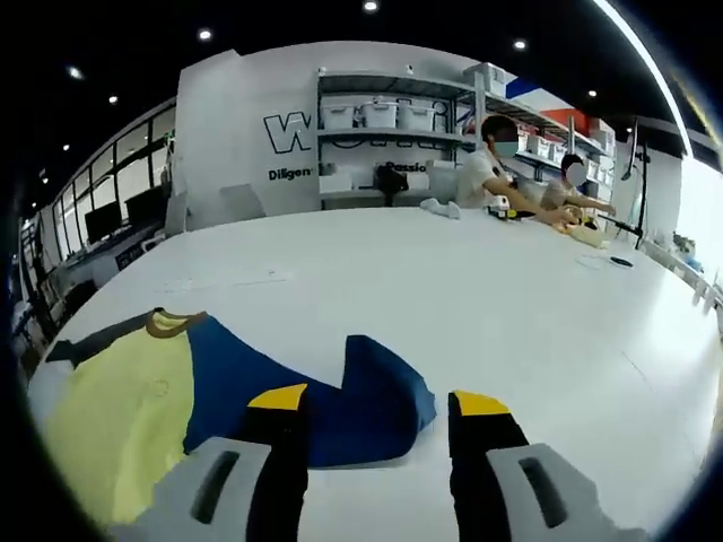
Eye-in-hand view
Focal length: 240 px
Point (191, 410) lies at roughly 148 millimetres from the camera.
Relative to the camera, point (362, 267) sits at a depth of 428 millimetres.
From point (191, 410) to point (302, 164) it is 2568 millimetres.
Point (354, 85) lies at roughly 1675 millimetres from the camera.
In this image, the depth of point (255, 113) is roughly 1820 millimetres.
Measured from the camera, the farther of point (440, 469) and point (190, 309) is point (190, 309).
